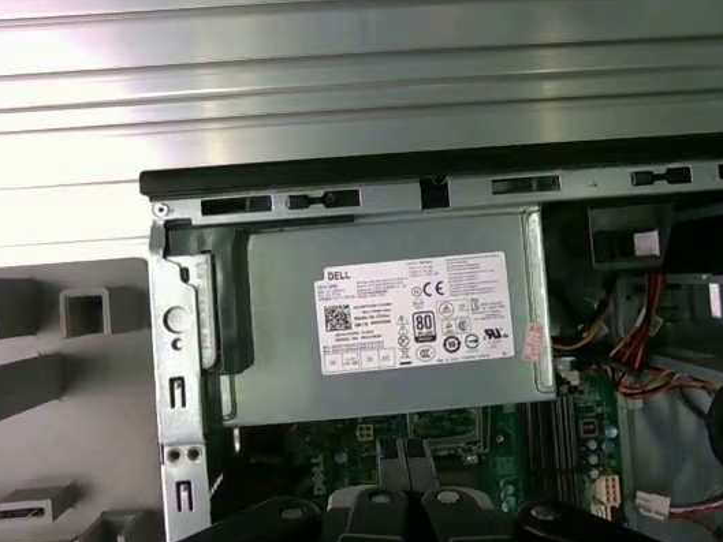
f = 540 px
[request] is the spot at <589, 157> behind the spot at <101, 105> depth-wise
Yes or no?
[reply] no
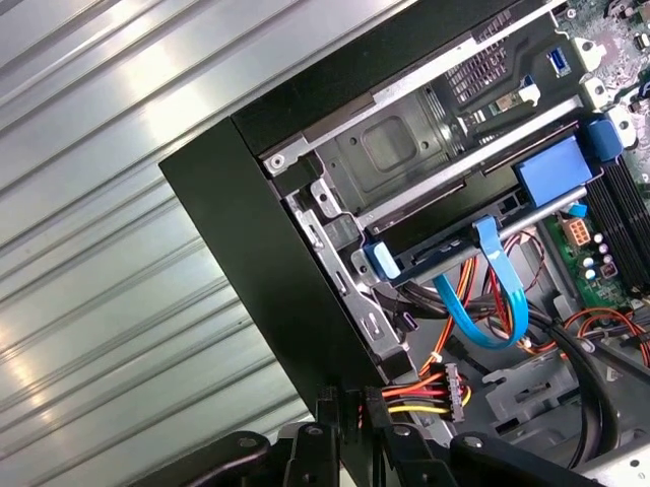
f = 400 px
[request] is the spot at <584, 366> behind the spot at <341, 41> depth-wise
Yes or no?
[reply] no
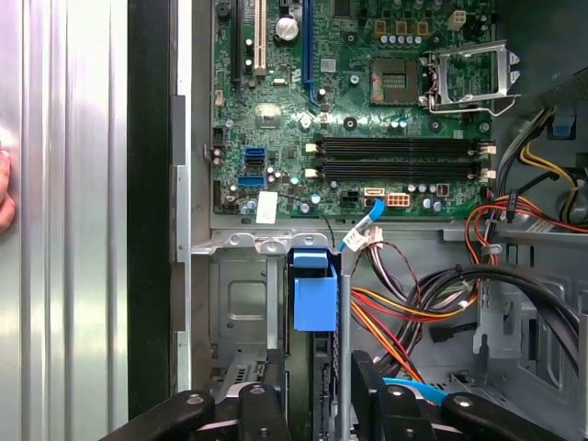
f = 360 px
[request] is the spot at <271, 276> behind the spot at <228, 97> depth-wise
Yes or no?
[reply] no
